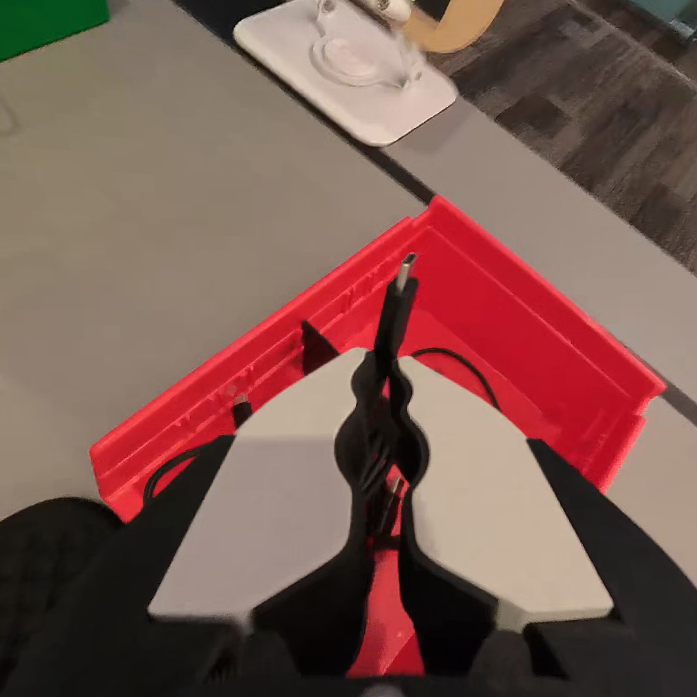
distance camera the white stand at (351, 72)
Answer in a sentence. The distance from the camera to the white stand at (351, 72) is 55.7 centimeters.
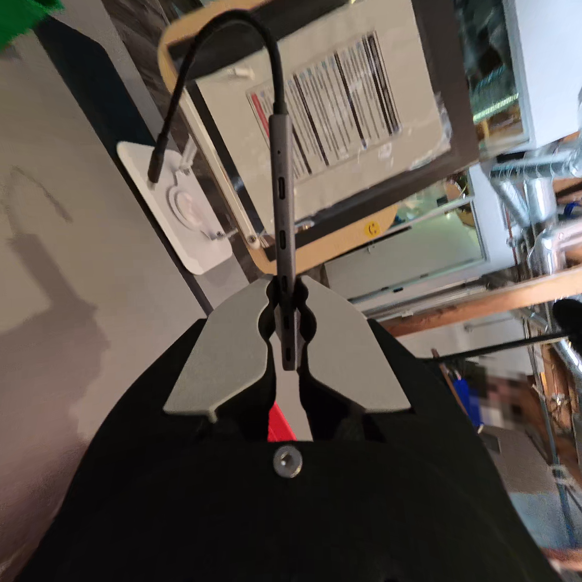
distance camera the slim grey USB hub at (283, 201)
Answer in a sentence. The distance from the camera to the slim grey USB hub at (283, 201) is 10.6 centimeters.
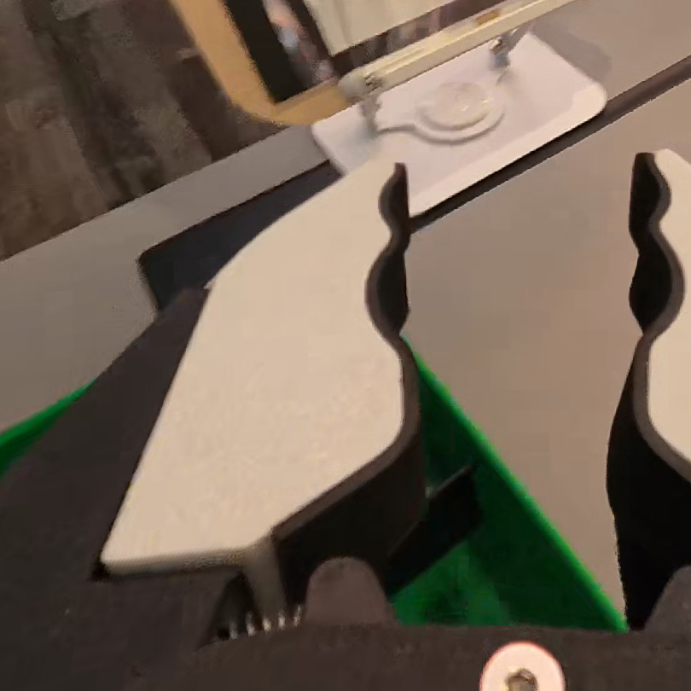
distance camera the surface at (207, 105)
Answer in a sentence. The distance from the camera to the surface at (207, 105) is 189.0 centimeters.
